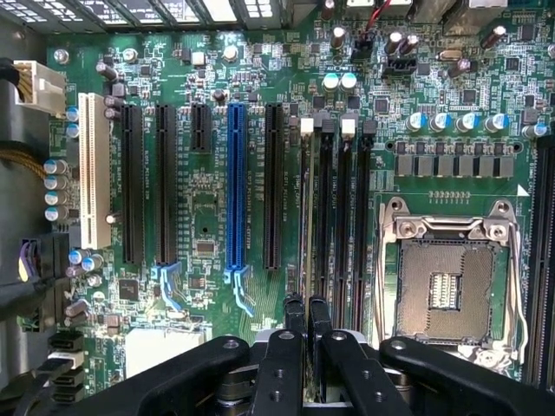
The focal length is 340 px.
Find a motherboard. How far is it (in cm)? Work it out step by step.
Pixel: (249, 168)
Edge pixels: (48, 207), (534, 189)
Size in the image = √((534 - 48)² + (207 - 189)²) = 486 px
Real size ≈ 27.0 cm
Depth = focal length × real size / size in the image = 340 × 27.0 / 486 = 18.9 cm
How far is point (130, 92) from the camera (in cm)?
19.4
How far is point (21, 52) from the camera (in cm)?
18.9
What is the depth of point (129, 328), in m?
0.21
